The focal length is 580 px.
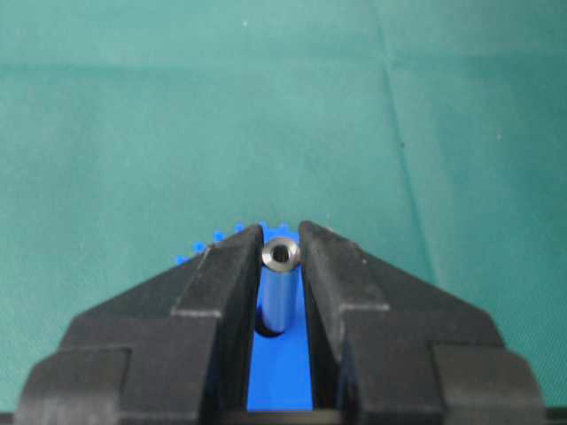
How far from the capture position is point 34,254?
0.675ft

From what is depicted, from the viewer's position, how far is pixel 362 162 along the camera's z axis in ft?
0.770

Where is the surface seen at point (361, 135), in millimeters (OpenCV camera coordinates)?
(34, -36, 241)

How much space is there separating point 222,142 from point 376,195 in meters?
0.065

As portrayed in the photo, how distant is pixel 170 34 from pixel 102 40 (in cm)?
3.0

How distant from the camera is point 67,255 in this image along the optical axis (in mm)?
206

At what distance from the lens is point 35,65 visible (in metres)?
0.245

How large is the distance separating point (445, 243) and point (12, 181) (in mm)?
167

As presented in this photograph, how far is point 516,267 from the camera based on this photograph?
8.61 inches

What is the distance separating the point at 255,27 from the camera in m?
0.263

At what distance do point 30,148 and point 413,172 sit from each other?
6.02 inches

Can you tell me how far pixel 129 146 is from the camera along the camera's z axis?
229mm

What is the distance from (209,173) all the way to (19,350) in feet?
0.302

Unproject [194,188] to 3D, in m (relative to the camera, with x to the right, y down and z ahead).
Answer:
(-0.033, -0.013, 0.222)

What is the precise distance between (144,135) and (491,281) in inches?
5.74

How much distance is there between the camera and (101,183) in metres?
0.221

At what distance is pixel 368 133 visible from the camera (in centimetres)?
24.2

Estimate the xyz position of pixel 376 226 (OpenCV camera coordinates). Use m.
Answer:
(0.037, 0.002, 0.222)
